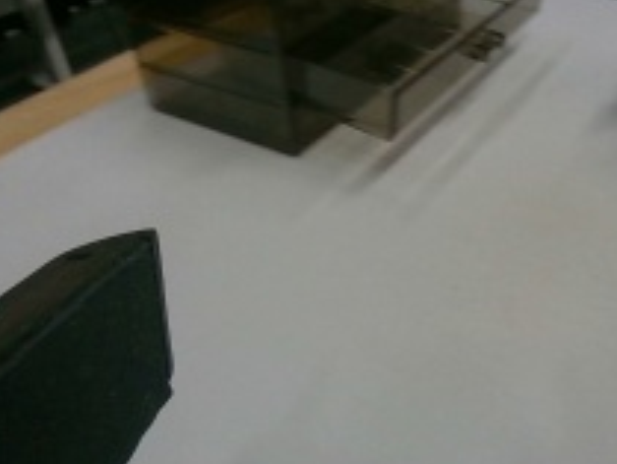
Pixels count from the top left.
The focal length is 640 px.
**Question:** What is the direct line distance between point (391, 223) and point (329, 54) (centimetres)?
**Answer:** 12.3 cm

**Question:** Depth estimate for the compartment box seen at (329, 16), please. Report lengths in centimetres.
**Answer:** 39.8 cm

**Question:** the camera and point (57, 51) less than 80 cm apart? Write 1 for yes and 0 for no.
**Answer:** 0

**Question:** Compute the depth of point (562, 78) in camera coordinates. Report lengths in centimetres.
**Answer:** 46.6 cm

